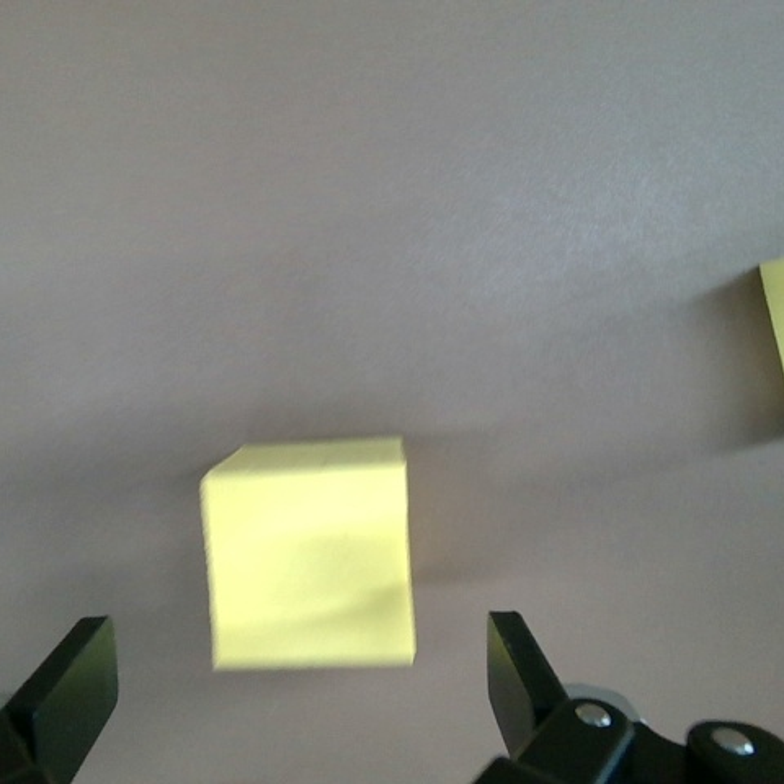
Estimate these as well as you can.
Operator: How much up or down, in end-effector terms, separates the jaws' aim from the yellow block seen at 304,521, in centimetres? Use signs: + is up.
Robot: 1.8
Operator: Find the distance between the yellow block seen at 304,521 and the camera. (Unit: centimetres)
Robot: 19.0
